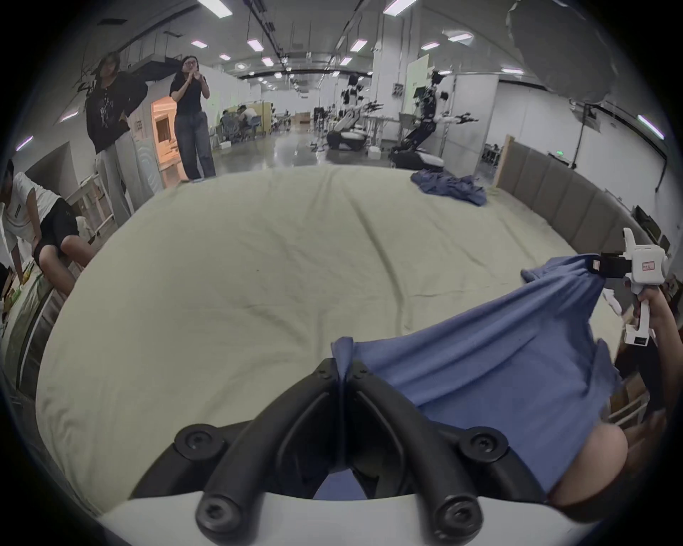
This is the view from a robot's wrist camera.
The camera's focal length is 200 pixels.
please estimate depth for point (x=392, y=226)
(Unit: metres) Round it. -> 0.44 m.
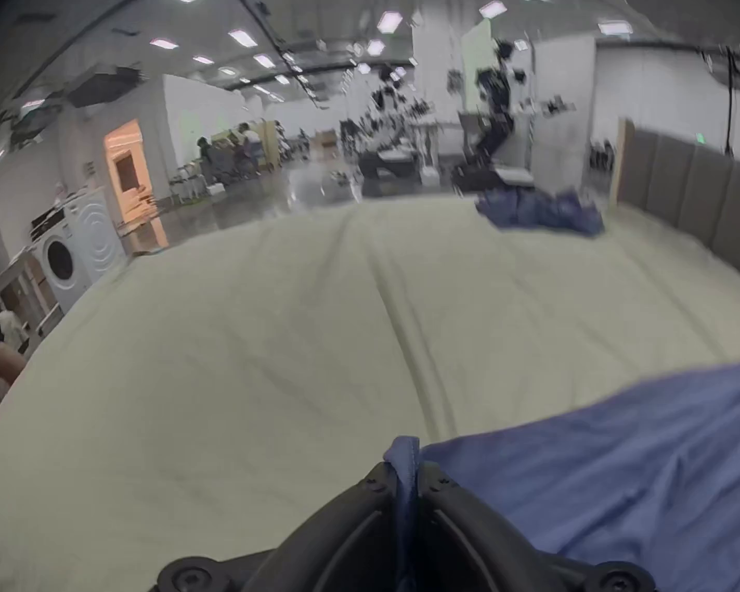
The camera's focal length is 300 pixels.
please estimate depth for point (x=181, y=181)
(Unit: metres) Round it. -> 5.30 m.
